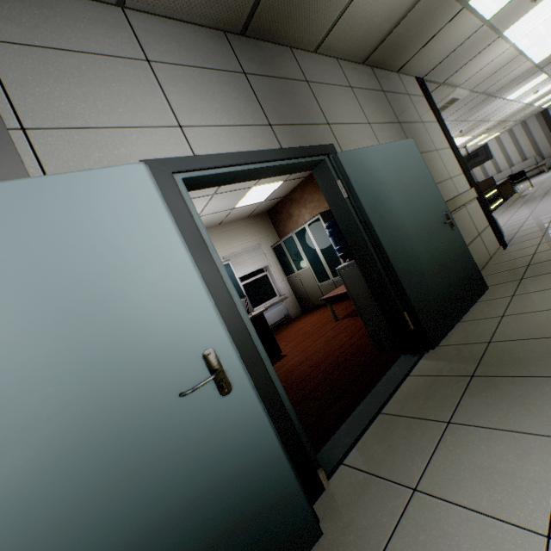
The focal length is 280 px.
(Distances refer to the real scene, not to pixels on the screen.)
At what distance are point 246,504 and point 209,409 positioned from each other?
1.43ft

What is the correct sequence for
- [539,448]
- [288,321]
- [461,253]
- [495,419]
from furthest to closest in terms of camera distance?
[288,321]
[461,253]
[495,419]
[539,448]

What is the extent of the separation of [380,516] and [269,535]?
0.54 m

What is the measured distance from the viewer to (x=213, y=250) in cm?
169

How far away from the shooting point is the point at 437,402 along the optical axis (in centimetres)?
188

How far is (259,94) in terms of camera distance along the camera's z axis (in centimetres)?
235

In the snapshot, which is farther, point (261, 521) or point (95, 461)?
point (261, 521)

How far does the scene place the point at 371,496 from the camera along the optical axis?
4.73 ft

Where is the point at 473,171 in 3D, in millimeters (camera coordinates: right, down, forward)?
(13750, -7219, 19172)

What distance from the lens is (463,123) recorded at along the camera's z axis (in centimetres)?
969

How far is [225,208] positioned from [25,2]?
5044 mm

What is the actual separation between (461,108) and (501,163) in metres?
14.2

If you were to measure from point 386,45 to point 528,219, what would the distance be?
5.22 m

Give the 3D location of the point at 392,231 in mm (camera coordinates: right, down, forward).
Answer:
(1130, -429, 2668)

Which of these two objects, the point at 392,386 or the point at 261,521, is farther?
the point at 392,386

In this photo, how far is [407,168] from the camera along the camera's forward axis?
310 centimetres

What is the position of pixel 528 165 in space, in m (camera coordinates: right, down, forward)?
(15.55, -6.75, 16.95)

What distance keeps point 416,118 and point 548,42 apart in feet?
16.6

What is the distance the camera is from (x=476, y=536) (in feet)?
3.51

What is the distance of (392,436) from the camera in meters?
1.78

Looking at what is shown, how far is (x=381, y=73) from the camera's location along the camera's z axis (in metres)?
3.95

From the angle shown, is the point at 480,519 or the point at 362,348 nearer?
the point at 480,519

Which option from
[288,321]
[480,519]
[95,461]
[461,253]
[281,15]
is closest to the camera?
[95,461]
